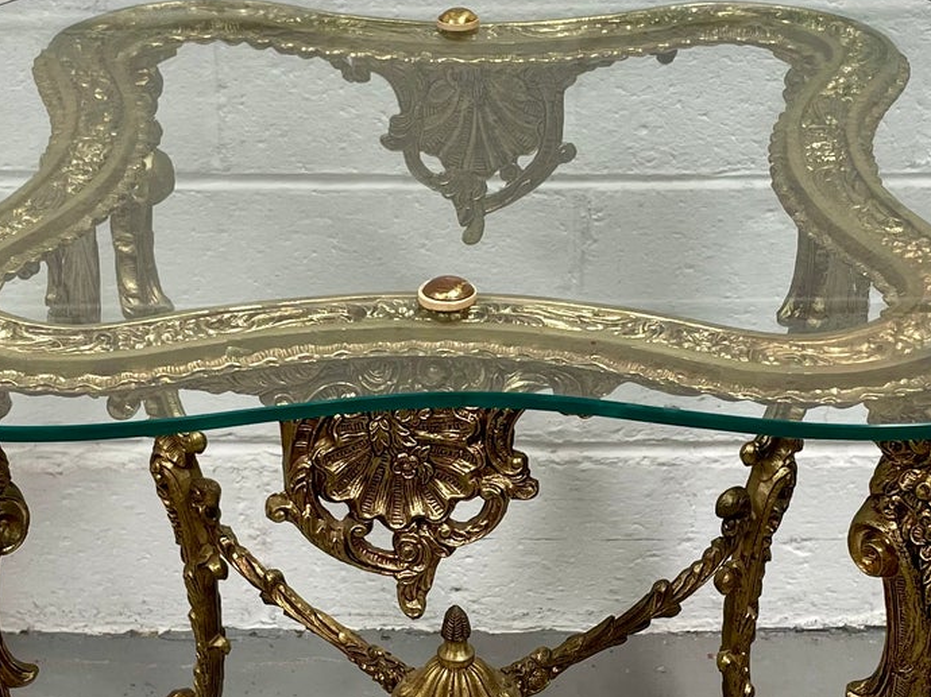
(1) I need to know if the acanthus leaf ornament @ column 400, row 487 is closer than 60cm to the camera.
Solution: no
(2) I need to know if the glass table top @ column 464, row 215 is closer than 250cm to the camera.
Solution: yes
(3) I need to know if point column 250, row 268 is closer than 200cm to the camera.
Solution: yes
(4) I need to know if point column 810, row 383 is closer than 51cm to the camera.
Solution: no
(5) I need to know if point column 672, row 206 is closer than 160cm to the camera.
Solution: yes
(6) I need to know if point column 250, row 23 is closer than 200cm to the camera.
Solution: yes
